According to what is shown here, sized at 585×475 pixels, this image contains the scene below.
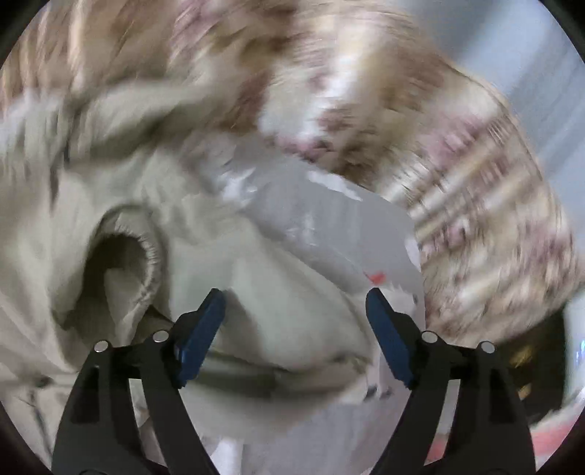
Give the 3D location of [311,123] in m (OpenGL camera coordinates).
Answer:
(0.030, 0.174, -0.325)

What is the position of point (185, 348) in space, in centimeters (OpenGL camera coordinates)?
(-3.6, -3.9, -6.3)

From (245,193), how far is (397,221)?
20.6cm

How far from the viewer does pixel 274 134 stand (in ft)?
1.314

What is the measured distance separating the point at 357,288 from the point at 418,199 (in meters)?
0.255

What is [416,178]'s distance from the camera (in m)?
0.327

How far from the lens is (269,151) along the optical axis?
26.8cm

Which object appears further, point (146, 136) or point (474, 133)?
point (474, 133)

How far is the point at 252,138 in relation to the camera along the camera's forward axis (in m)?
0.272

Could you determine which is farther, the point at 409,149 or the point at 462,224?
the point at 462,224

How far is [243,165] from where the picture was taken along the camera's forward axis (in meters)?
0.239

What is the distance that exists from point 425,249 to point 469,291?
0.177 metres

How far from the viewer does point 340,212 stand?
253mm

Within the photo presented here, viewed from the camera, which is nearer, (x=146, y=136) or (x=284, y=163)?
(x=146, y=136)

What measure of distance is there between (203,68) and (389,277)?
15.81 inches

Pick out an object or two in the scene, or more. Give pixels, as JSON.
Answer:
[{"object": "hoodie", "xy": [285, 322]}]

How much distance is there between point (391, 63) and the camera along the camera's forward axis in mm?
212

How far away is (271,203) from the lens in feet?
0.734
